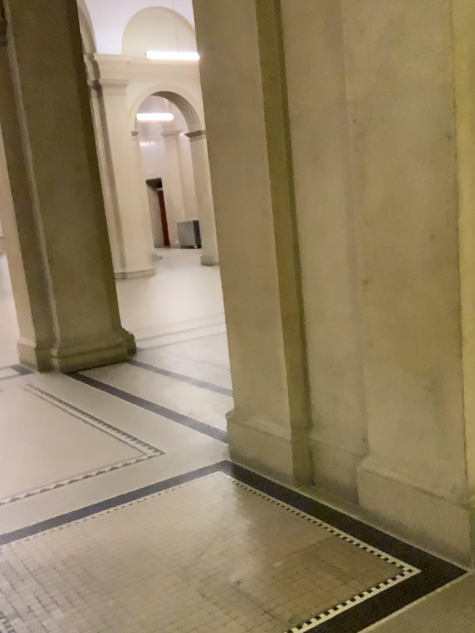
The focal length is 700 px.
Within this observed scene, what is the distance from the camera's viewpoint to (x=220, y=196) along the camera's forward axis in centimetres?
367

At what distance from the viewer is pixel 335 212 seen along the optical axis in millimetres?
3110

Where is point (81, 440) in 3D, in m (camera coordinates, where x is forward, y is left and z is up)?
(4.56, 1.01, -0.81)

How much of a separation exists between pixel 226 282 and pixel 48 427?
197 centimetres

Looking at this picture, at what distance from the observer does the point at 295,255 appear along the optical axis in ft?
11.2

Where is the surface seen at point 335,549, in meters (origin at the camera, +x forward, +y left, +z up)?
(2.83, -0.40, -0.95)

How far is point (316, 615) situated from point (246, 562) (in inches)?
18.6

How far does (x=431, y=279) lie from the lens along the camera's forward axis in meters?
2.61

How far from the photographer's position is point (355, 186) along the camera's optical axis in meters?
2.88

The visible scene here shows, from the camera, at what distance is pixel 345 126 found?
2874 millimetres

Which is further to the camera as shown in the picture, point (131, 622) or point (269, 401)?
point (269, 401)

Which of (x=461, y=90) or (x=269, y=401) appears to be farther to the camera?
(x=269, y=401)

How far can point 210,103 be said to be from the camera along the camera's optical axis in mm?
3604

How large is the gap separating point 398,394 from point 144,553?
126 centimetres

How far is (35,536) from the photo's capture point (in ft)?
10.7

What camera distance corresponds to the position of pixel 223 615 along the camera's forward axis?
2.43 m

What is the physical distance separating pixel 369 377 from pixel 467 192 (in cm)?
91

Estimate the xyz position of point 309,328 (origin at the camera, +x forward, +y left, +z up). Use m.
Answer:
(3.45, -0.35, -0.06)

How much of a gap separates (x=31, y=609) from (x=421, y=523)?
5.07ft

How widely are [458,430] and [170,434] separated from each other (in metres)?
2.32
